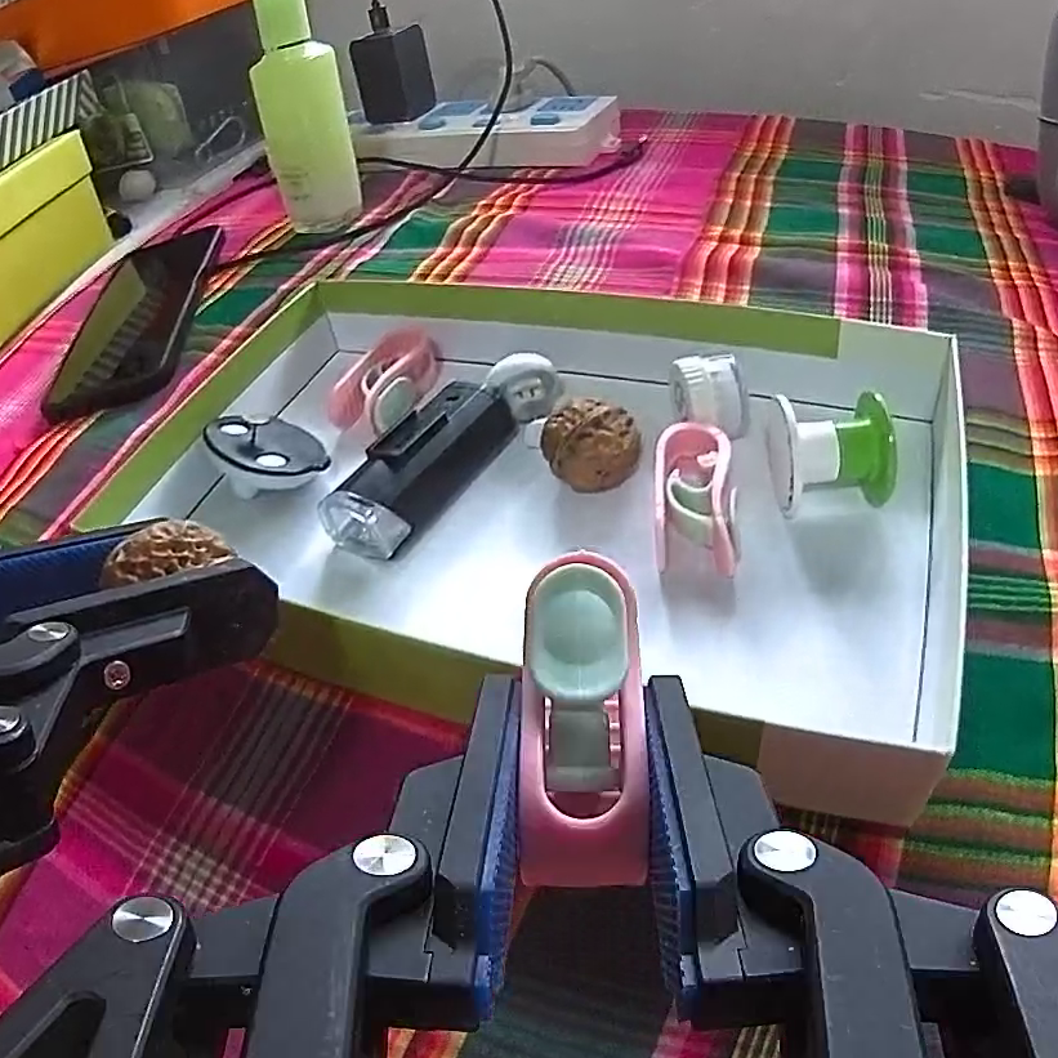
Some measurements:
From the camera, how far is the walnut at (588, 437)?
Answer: Around 230 millimeters
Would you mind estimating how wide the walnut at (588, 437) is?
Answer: Around 29 millimeters
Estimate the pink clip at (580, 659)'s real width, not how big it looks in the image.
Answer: Around 18 millimeters
